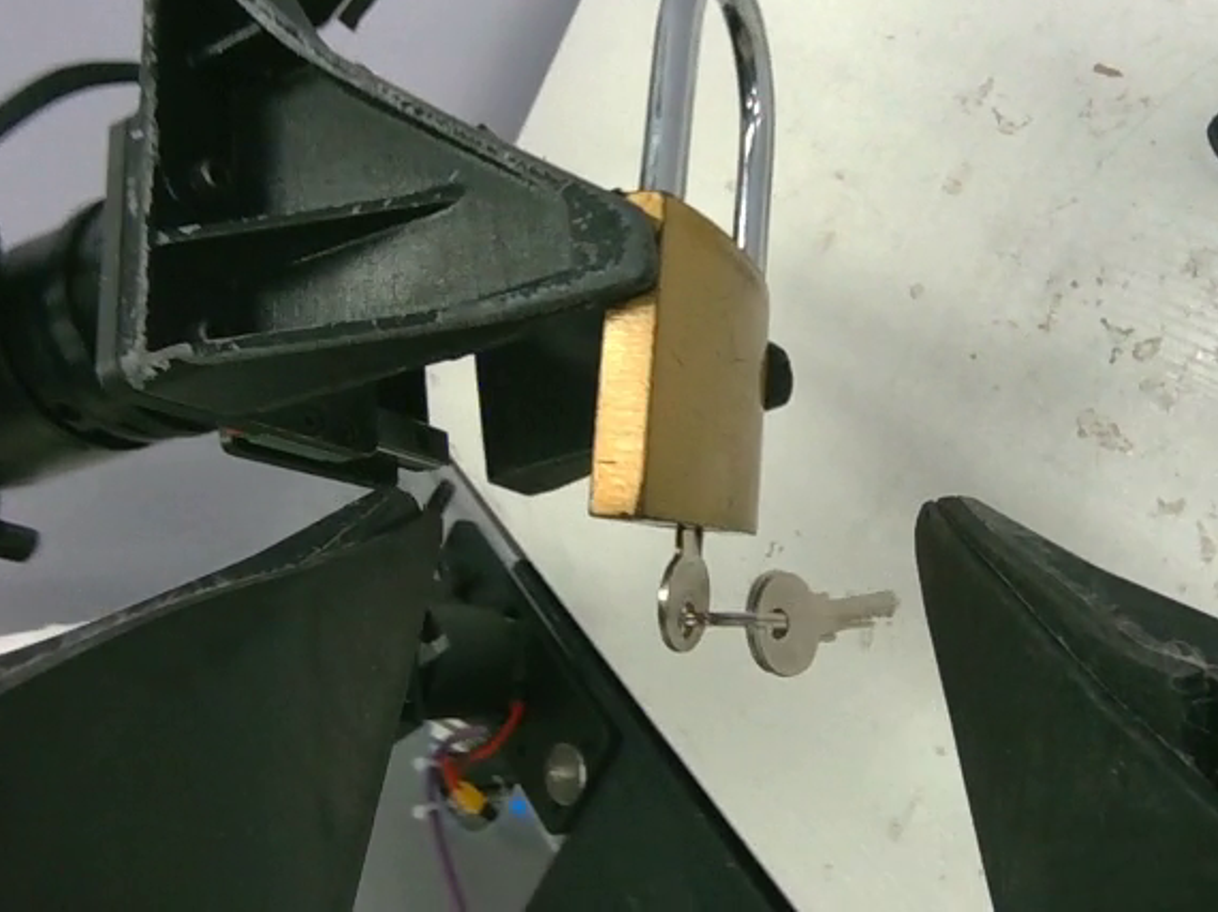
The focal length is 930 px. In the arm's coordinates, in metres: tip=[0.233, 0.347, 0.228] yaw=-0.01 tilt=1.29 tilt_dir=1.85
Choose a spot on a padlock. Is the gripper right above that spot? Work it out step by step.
Padlock: at (680, 389)
Going straight down, the gripper lands at: (676, 512)
Error right in the picture ≈ 0.009 m
Error up in the picture ≈ 0.017 m
Picture right, in the arm's axes = (cos(yaw), sin(yaw)) = (cos(-0.01), sin(-0.01)) = (1.000, -0.010)
Picture up, in the arm's axes = (-sin(yaw), cos(yaw)) = (0.010, 1.000)
Move = error right · picture right + error up · picture up = 0.009 · (1.000, -0.010) + 0.017 · (0.010, 1.000) = (0.009, 0.017) m
Target = tip + move = (0.233, 0.347) + (0.009, 0.017) = (0.242, 0.364) m
Distance to move = √(0.009² + 0.017²) = 0.019 m
Lined up (within 0.02 m)? 0.019 < 0.02, so yes
